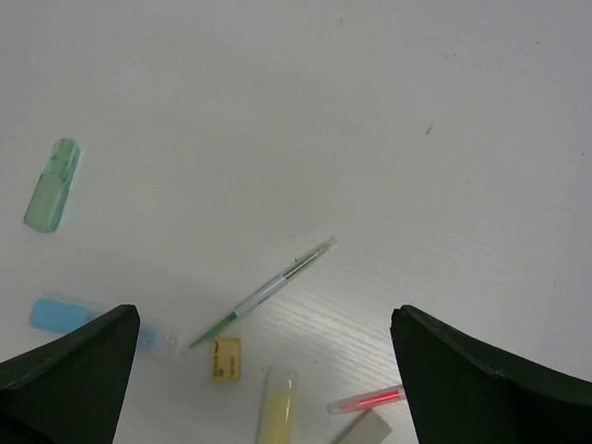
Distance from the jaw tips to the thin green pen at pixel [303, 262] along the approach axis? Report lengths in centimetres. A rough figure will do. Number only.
14

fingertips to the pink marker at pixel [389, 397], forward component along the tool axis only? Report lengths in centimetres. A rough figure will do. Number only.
4

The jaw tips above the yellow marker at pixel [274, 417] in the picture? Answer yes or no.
Yes

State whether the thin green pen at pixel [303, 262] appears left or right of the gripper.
right

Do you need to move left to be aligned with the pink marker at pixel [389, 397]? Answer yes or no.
No

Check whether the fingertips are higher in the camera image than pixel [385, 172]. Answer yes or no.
No

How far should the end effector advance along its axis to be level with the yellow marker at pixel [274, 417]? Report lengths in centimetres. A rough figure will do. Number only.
3

